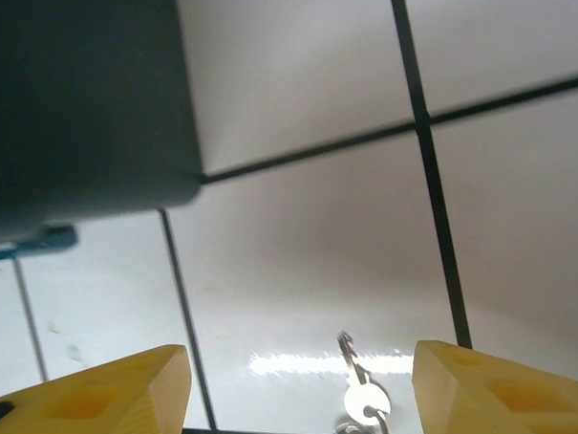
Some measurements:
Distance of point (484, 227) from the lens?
10.5 centimeters
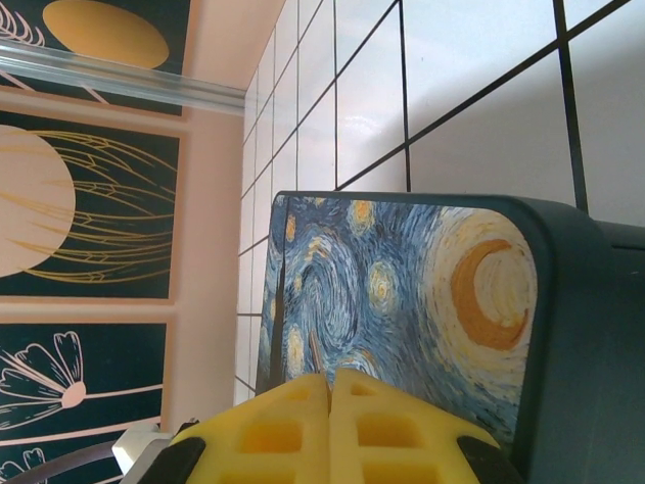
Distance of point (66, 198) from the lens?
68.4 centimeters
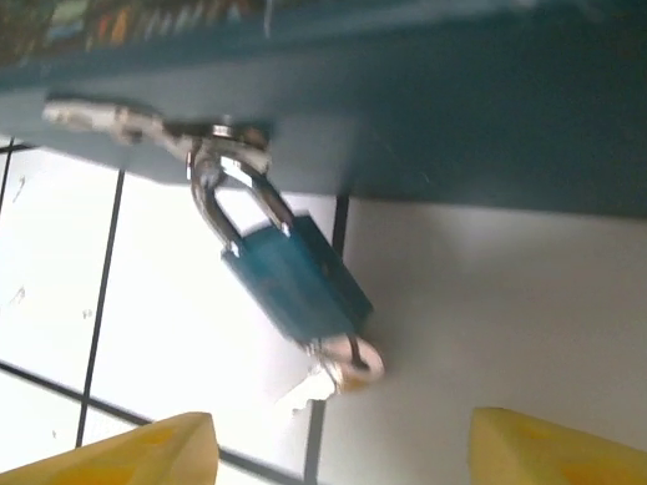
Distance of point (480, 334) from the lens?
9.9 centimeters
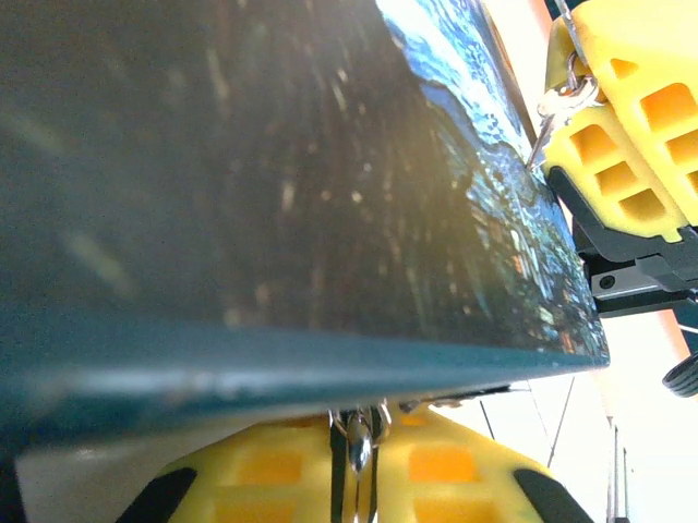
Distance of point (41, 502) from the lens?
6.9 centimeters
